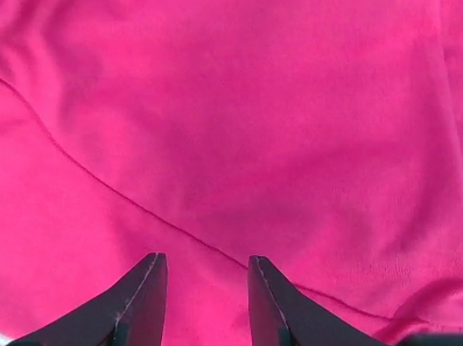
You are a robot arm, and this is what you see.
The side-to-side move that centers the gripper on the red cloth seen at (69, 105) is 2.0in left.
The red cloth seen at (69, 105) lies ahead of the gripper tips, along the gripper axis, by 2.3in.
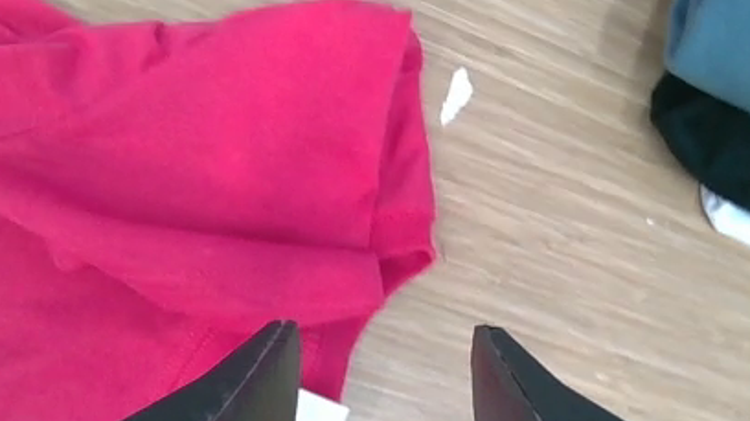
The side-to-side move that centers the gripper on the small white tag seen at (320, 420) is 1.0in left.
The red cloth seen at (57, 208) lies ahead of the gripper tips, along the gripper axis, by 4.5in.
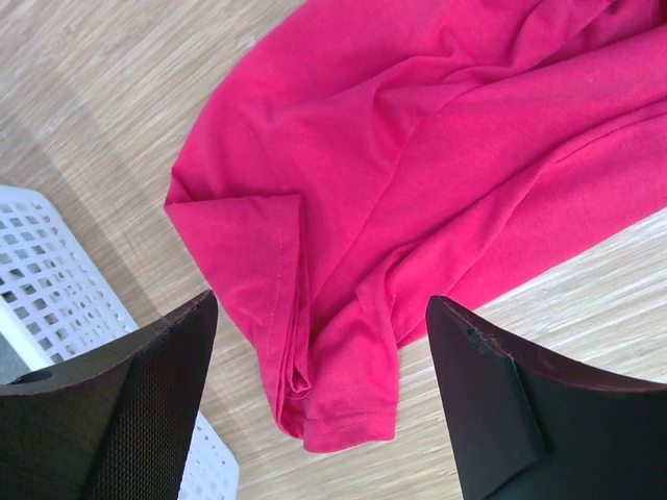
The side-to-side move that centers the gripper on the cloth seen at (397, 153) is 1.6in right.
The cloth seen at (397, 153) lies ahead of the gripper tips, along the gripper axis, by 4.6in.
